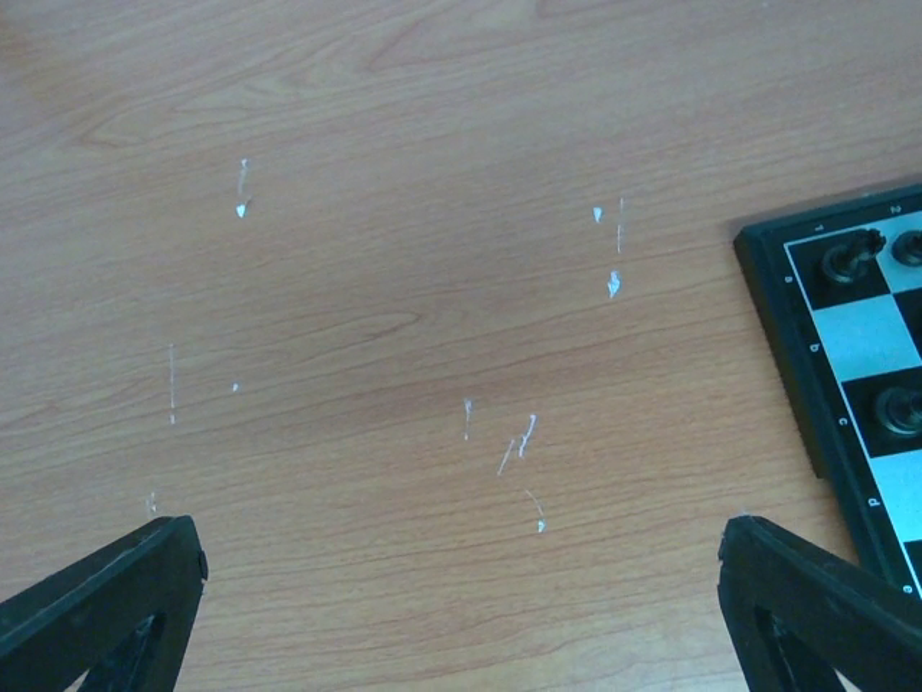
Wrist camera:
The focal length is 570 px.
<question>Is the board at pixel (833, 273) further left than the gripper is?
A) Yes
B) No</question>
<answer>B)</answer>
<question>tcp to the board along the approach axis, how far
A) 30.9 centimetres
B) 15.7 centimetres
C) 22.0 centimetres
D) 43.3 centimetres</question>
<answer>B)</answer>
